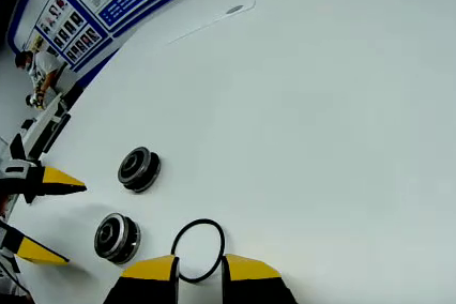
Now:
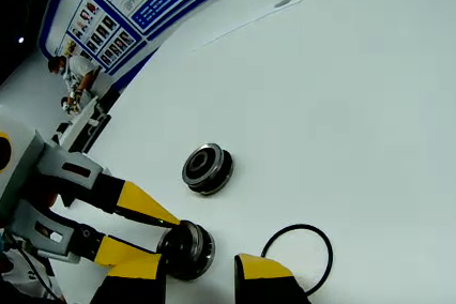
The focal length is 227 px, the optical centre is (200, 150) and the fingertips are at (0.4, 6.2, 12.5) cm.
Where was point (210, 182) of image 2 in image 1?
[139, 181]
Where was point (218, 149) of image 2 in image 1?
[147, 151]
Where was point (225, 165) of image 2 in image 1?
[151, 166]
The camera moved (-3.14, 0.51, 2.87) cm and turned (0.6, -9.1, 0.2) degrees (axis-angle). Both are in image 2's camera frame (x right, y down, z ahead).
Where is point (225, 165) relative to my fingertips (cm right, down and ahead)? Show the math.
Match in image 1: (151, 166)
Lens distortion: small
Without the rotation = (151, 166) rotated by (-0.6, 9.1, -0.2) degrees = (188, 168)
Shift in x = 188 - 225 = -37 px
Pixels from centre = 188 - 200 = -12 px
Depth = (focal length · move right - pixels from centre · move ahead) / shift = (227 · (-3.14) - (-12) · 2.87) / (-37) = (-712.78 - (-34.44)) / (-37) = -678.34 / (-37) = 18.3 cm
Right of the camera = (x - centre x) · depth / focal length = (225 - 200) · 18.3 / 227 = 2.0 cm
Down from the camera = (y - centre y) · depth / focal length = (165 - 150) · 18.3 / 227 = 1.2 cm
From the fingertips = (right, down, depth) - fingertips = (2.0, 1.2, 18.3) - (0.4, 6.2, 12.5) = (1.6, -5.0, 5.8) cm
Between the fingers? no
